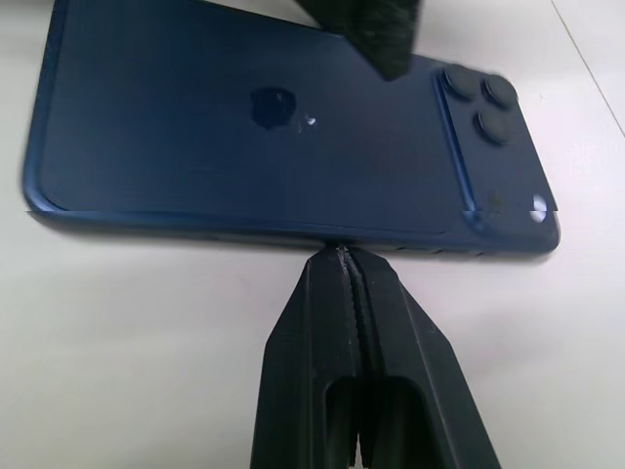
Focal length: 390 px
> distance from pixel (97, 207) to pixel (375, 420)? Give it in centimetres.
Somewhere around 6.9 cm.
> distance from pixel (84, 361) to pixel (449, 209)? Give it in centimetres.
Somewhere around 10.1 cm.
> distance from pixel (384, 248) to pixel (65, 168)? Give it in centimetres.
Somewhere around 7.8 cm.
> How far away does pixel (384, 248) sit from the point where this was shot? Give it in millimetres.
Roughly 104 mm.
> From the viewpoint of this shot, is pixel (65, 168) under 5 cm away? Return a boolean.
False
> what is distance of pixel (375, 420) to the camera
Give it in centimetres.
I'd say 6.0 cm.
